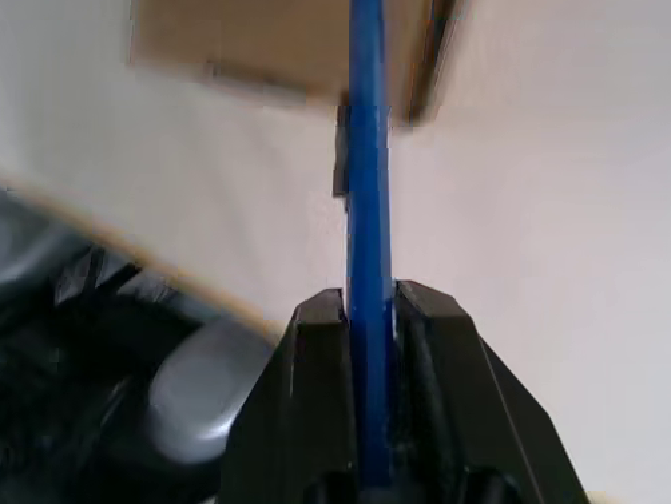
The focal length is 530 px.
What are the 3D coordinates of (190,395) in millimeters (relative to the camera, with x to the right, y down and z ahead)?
(-111, 108, 399)

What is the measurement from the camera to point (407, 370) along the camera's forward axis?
0.07 m

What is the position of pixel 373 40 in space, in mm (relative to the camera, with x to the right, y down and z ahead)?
(7, -40, 100)

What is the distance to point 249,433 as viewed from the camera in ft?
0.20

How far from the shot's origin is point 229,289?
0.26 meters

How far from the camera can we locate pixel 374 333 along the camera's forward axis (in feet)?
0.25

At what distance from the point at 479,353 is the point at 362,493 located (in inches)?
0.92

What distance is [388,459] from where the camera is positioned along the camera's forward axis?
0.07 m

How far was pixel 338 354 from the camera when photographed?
2.75 inches

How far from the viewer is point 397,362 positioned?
0.256 feet

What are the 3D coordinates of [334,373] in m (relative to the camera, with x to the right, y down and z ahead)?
(0.000, 0.015, 0.067)

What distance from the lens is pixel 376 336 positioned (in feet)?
0.25

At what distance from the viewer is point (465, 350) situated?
0.07 m

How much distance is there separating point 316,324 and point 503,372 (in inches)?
1.04

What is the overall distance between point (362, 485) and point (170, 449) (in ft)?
1.25

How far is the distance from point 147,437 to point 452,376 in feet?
1.30

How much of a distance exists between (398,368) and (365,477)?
17 mm
